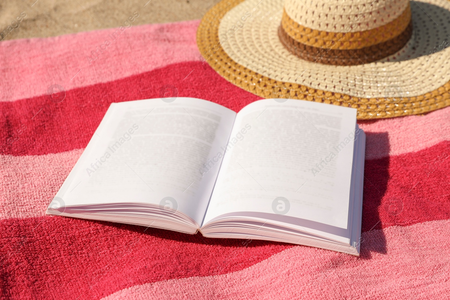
Input: Find the distance between the white page at (152, 155) and the hat band at (345, 54). (Unit: cm) Just the number.
Output: 25.8
Input: I need to know which of the hat band at (345, 54) and the open book is farther from the camera.
Output: hat band
Input: The open book at (224, 171) and point (448, 165): distance in cm? Just the number.
Output: 22.5
Input: Range to the white page at (152, 155) in cm? Just the number.
Output: 55.7
